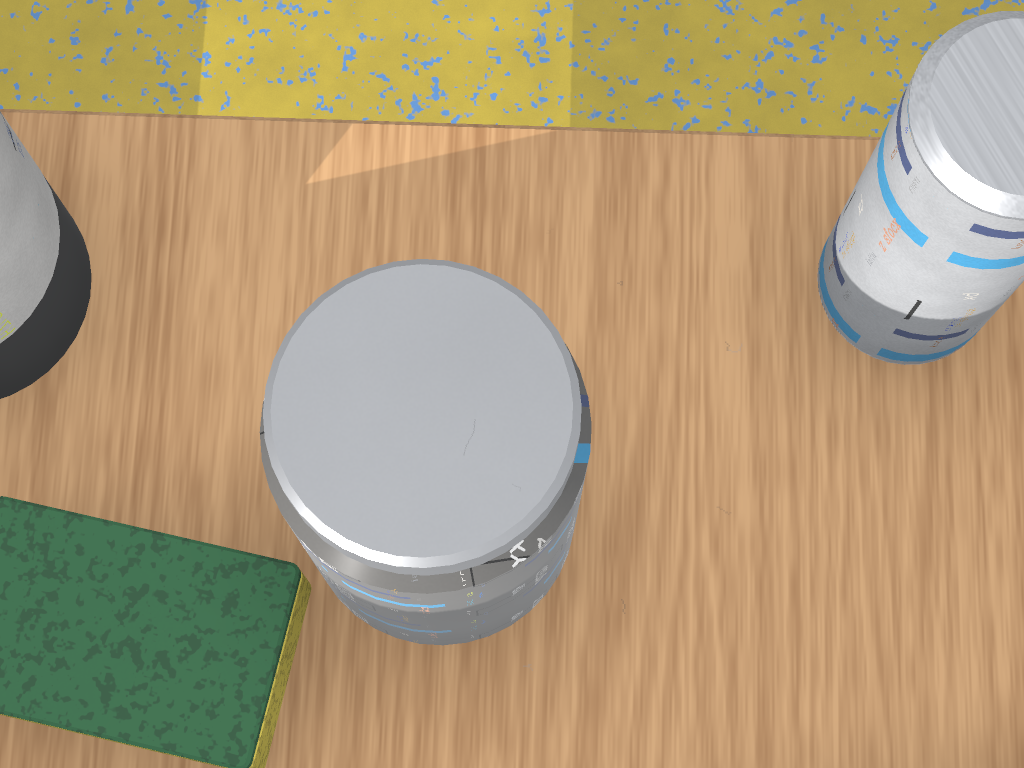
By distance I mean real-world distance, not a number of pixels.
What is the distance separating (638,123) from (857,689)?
0.804m

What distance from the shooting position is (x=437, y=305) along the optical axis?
0.402 meters

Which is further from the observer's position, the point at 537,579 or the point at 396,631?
the point at 396,631

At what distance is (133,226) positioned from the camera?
1.786 feet

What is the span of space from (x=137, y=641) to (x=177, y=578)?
0.065ft

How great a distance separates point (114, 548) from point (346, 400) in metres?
0.121

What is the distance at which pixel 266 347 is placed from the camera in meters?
0.534

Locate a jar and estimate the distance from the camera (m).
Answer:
(428, 447), 0.394 m

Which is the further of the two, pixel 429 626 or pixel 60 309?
pixel 60 309

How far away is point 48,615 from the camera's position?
48.0 centimetres

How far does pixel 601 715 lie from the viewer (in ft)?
1.661

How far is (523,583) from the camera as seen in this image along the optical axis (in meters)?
0.443

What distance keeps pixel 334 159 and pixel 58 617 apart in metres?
0.166

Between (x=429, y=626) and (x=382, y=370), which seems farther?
(x=429, y=626)

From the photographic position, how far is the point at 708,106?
49.88 inches

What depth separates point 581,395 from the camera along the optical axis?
41.6 centimetres

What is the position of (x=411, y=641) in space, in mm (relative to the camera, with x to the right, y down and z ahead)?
(-29, 74, 505)

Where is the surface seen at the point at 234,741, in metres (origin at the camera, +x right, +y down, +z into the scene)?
(-0.074, 0.096, 0.471)
